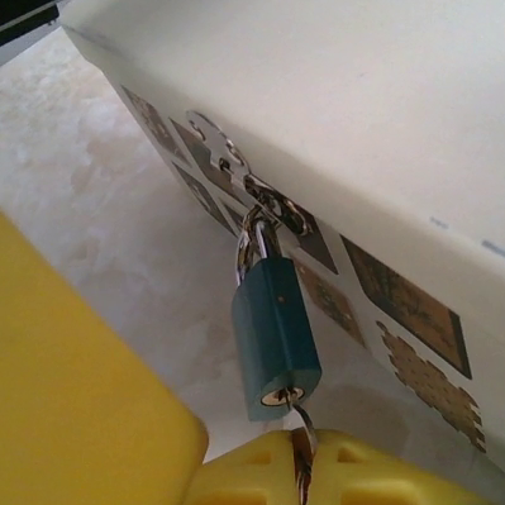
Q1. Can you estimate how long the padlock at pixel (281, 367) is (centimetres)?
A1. 4.2 centimeters

